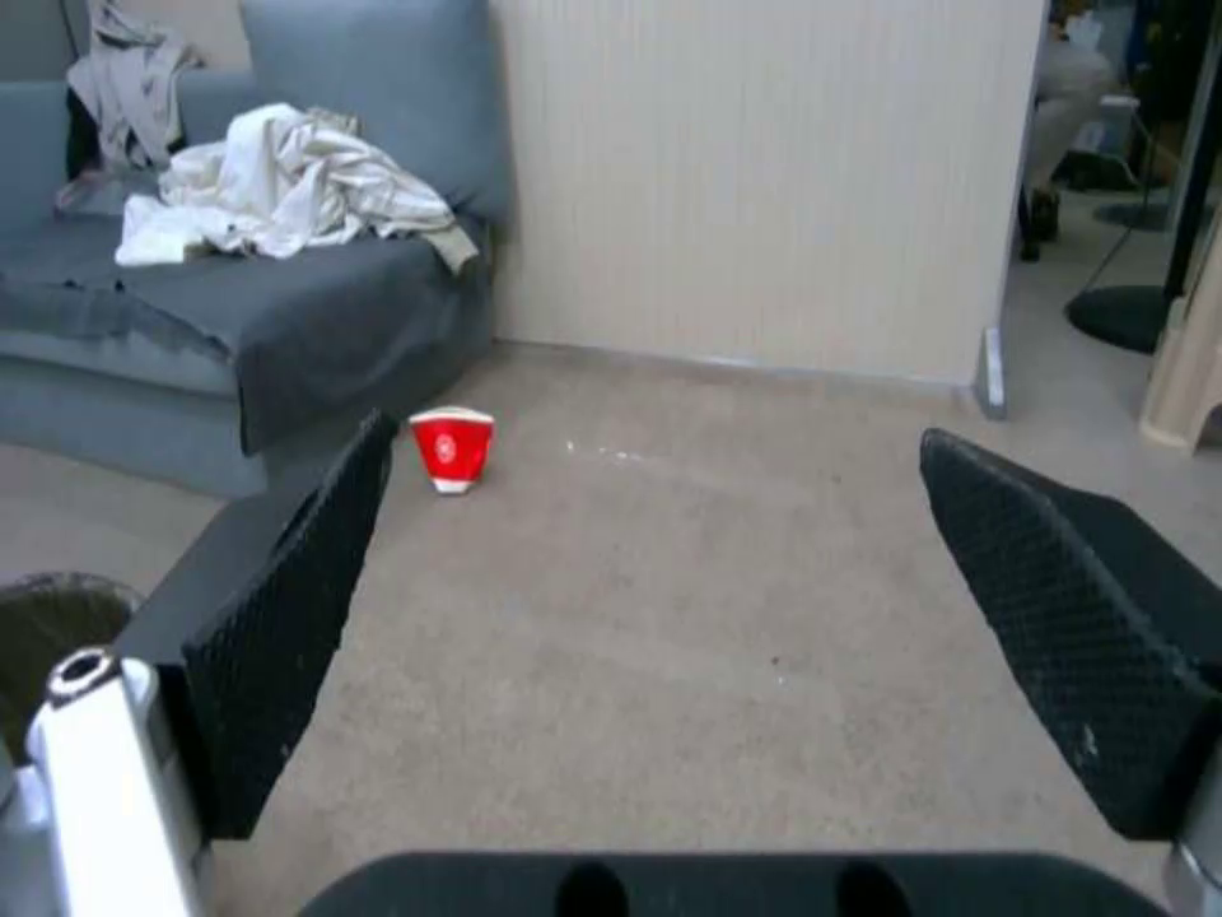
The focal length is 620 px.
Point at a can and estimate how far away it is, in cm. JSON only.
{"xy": [51, 624], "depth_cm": 49.1}
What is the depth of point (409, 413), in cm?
136.2
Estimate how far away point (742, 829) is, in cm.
60.2
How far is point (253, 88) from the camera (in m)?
1.533
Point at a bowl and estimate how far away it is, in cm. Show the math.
Pixel: (452, 451)
Edges: (421, 460), (493, 436)
Size in the image = sqrt((493 - 421)**2 + (460 - 436)**2) = 76 px
True size ~ 13.1 cm
Distance = focal length * true size / size in the image = 620 * 13.1 / 76 = 106.9 cm
